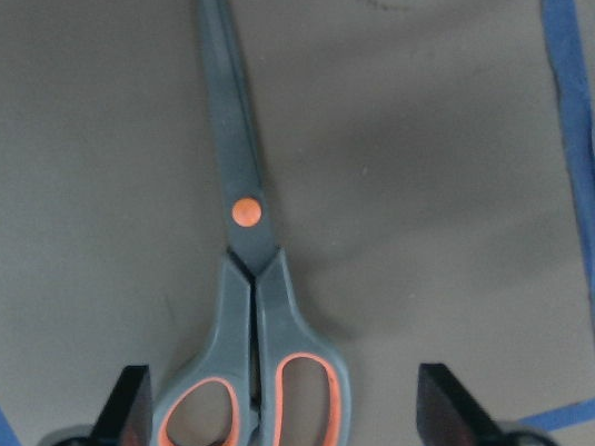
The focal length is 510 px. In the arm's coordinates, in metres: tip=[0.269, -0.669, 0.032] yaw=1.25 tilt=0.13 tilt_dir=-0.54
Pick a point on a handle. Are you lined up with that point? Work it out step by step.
Handle: pixel (287, 338)
Where the gripper would land: (277, 369)
Error right in the picture ≈ 0.003 m
Error up in the picture ≈ 0.013 m
Picture right, in the arm's axes = (cos(yaw), sin(yaw)) = (cos(1.25), sin(1.25)) = (0.315, 0.949)
Picture up, in the arm's axes = (-sin(yaw), cos(yaw)) = (-0.949, 0.315)
Move = error right · picture right + error up · picture up = 0.003 · (0.315, 0.949) + 0.013 · (-0.949, 0.315) = (-0.011, 0.007) m
New position = tip + move = (0.269, -0.669) + (-0.011, 0.007) = (0.258, -0.662) m
Distance to move = √((-0.011)² + 0.007²) = 0.013 m
Lined up (within 0.02 m)? 0.013 < 0.02, so yes
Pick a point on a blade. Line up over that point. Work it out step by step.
Blade: pixel (253, 244)
Where the gripper would land: (277, 369)
Error right in the picture ≈ -0.009 m
Error up in the picture ≈ 0.047 m
Picture right, in the arm's axes = (cos(yaw), sin(yaw)) = (cos(1.25), sin(1.25)) = (0.315, 0.949)
Picture up, in the arm's axes = (-sin(yaw), cos(yaw)) = (-0.949, 0.315)
Move = error right · picture right + error up · picture up = -0.009 · (0.315, 0.949) + 0.047 · (-0.949, 0.315) = (-0.047, 0.006) m
New position = tip + move = (0.269, -0.669) + (-0.047, 0.006) = (0.222, -0.663) m
Distance to move = √((-0.047)² + 0.006²) = 0.047 m
Lined up before moving (within 0.02 m)? 0.047 ≥ 0.02, so no
